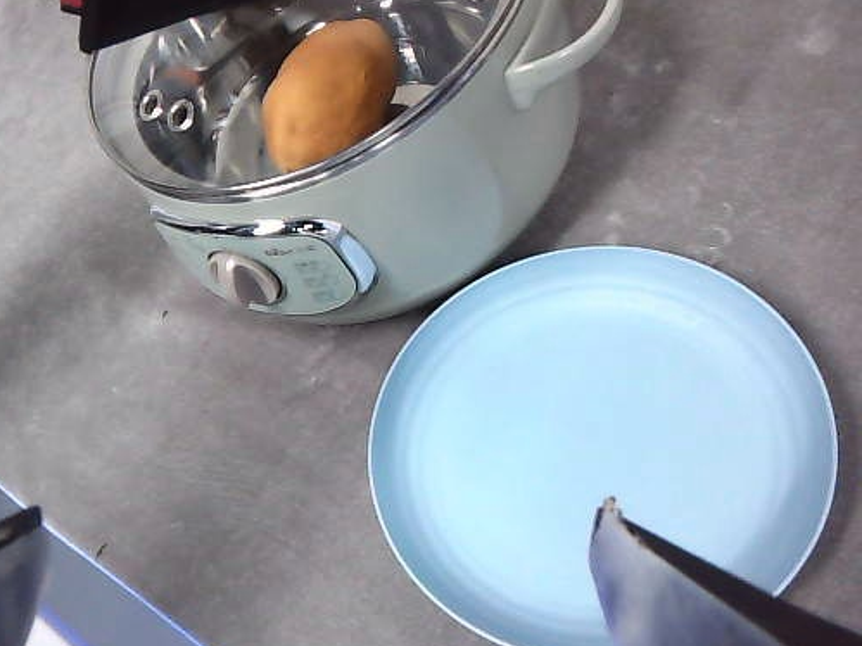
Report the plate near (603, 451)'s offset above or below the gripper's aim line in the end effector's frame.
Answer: 93 mm down
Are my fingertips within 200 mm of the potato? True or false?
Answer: False
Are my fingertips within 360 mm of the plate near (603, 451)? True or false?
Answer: True
